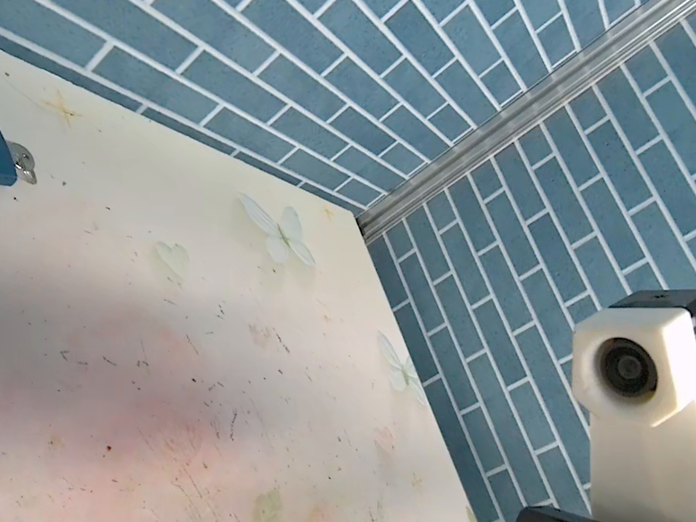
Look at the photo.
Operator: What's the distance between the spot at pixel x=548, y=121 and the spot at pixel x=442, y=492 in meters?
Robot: The estimated distance from the spot at pixel x=442, y=492 to the spot at pixel x=548, y=121 is 0.502 metres.
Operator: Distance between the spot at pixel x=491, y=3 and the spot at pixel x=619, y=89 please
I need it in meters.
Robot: Between the spot at pixel x=491, y=3 and the spot at pixel x=619, y=89, the distance is 0.246 metres.
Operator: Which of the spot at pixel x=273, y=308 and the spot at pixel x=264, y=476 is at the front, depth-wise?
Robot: Looking at the spot at pixel x=273, y=308 and the spot at pixel x=264, y=476, the camera sits closer to the spot at pixel x=264, y=476.
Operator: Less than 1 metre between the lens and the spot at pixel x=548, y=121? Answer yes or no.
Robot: Yes
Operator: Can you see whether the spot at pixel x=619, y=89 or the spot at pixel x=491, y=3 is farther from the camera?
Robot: Between the spot at pixel x=491, y=3 and the spot at pixel x=619, y=89, the one that lies farther from the camera is the spot at pixel x=619, y=89.
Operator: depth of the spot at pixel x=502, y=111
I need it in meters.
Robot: In this image, the depth of the spot at pixel x=502, y=111 is roughly 0.815 metres.
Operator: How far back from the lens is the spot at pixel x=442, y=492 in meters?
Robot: The z-distance from the camera to the spot at pixel x=442, y=492 is 0.670 metres.
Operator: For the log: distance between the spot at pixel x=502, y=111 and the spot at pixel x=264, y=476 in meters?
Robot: A straight line from the spot at pixel x=502, y=111 to the spot at pixel x=264, y=476 would be 0.590 metres long.
